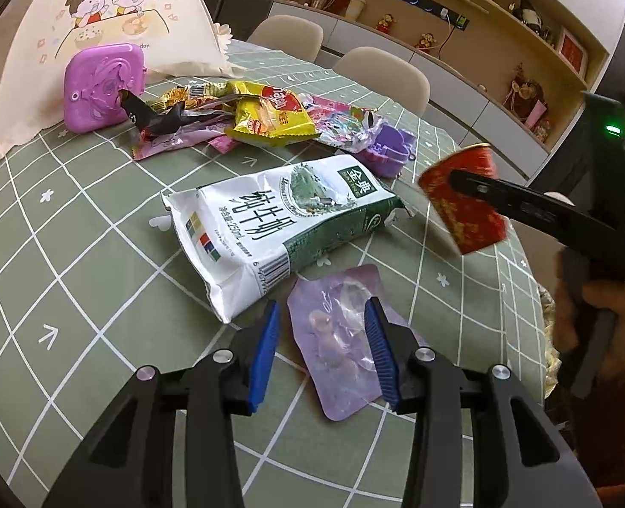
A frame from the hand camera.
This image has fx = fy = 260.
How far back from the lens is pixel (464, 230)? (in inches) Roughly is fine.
About 8 in.
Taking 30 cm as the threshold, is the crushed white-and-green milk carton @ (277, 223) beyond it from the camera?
no
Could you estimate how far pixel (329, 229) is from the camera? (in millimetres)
Depth: 155 mm.
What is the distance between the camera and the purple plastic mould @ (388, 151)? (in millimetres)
Estimated at 232 mm.
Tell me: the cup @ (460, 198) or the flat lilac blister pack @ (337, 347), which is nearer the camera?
The flat lilac blister pack is nearer.
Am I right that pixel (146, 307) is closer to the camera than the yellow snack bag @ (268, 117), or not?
yes
